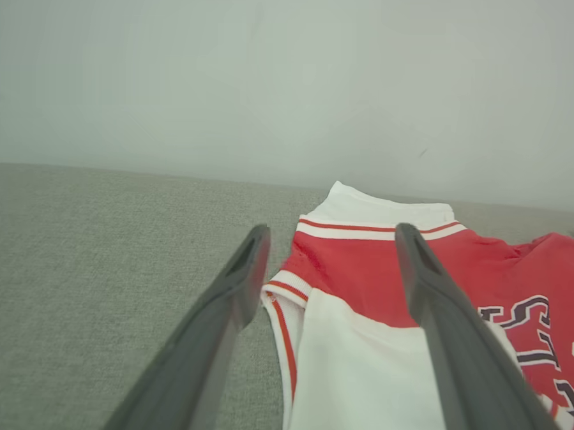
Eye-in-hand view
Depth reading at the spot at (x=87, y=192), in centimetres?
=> 28.8
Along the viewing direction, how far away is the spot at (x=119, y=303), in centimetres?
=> 19.2
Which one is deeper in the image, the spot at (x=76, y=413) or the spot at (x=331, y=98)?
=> spot at (x=331, y=98)
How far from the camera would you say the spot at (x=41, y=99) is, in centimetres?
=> 42.8
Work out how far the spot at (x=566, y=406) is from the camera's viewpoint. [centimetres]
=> 15.7
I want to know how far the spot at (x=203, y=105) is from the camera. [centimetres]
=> 43.7
